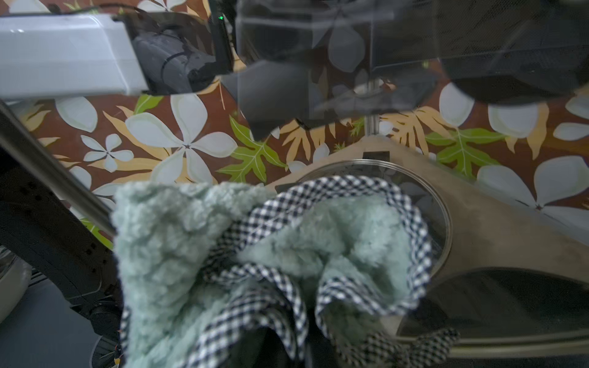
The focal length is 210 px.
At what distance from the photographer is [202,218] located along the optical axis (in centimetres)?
6.4

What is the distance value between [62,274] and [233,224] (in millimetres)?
368

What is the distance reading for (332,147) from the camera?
2.535 feet

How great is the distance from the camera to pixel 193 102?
529mm

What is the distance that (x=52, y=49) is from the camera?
0.16 meters

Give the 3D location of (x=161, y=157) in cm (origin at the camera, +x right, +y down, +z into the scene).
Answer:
(-35.9, -6.6, 56.2)

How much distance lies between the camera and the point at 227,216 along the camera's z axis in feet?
0.22

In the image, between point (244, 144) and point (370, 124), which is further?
point (370, 124)

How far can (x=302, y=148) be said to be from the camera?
28.52 inches

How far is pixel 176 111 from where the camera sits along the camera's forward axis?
525 millimetres

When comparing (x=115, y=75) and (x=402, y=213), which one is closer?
(x=402, y=213)

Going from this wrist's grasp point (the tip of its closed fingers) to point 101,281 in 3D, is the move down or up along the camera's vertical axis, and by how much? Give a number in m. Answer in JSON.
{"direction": "down", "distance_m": 0.086}

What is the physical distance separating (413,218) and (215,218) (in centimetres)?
6.5

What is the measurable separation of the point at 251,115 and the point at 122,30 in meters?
0.13

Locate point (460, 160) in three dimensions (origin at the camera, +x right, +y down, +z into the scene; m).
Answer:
(0.424, -0.054, 0.525)

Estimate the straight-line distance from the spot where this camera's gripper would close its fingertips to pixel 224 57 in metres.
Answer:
0.18

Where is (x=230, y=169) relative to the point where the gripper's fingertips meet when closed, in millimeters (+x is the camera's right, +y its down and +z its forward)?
(-200, -93, 561)

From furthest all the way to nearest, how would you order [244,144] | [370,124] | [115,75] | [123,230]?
[370,124]
[244,144]
[115,75]
[123,230]

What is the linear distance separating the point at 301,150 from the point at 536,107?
54.0 cm

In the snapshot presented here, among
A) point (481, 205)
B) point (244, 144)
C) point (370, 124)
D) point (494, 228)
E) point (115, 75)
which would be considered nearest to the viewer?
point (115, 75)

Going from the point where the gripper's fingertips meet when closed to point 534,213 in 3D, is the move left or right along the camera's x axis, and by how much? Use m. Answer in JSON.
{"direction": "right", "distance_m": 0.468}

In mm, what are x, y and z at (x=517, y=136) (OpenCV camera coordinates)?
(432, -84, 396)

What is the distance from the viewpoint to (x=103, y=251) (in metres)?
0.32

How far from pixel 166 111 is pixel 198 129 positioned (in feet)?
0.27

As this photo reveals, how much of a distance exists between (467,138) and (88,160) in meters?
0.91

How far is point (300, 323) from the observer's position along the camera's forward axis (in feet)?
0.20
